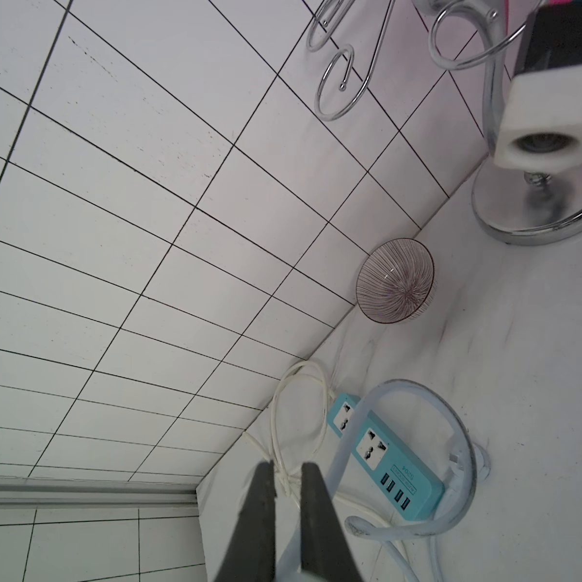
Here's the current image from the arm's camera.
As far as I can tell, the power strip at pixel (409,483) is 35cm from the camera.
To center the power strip at pixel (409,483) on the tool axis, the gripper moves 14cm right and 24cm down.
